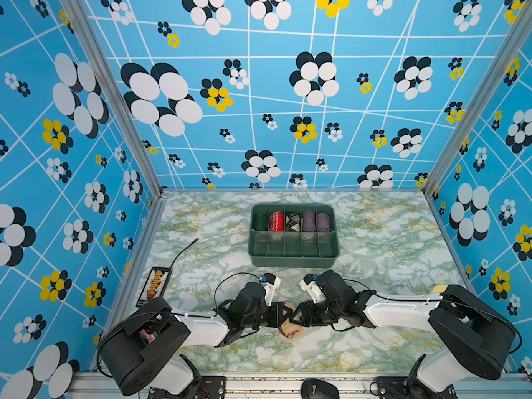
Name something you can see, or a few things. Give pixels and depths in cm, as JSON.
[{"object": "black computer mouse", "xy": [315, 391], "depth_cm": 72.7}, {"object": "black white argyle rolled sock", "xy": [292, 219], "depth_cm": 104.4}, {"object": "dark green rolled sock", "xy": [261, 221], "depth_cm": 105.0}, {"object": "dark purple rolled sock", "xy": [323, 218], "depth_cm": 104.6}, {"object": "red rolled sock", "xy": [277, 218], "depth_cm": 104.8}]
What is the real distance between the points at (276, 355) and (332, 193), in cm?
68.2
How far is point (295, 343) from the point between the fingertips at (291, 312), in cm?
8.9
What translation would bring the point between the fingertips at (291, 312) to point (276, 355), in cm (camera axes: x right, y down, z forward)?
-4.4, 10.9, -4.9
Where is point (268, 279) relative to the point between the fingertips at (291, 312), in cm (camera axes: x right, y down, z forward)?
-6.7, -10.8, -4.4
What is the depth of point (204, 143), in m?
1.089
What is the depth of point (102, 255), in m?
0.902
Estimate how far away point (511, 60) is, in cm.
81.8
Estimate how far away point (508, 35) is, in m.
0.793
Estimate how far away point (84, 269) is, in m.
0.805
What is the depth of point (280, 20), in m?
0.786
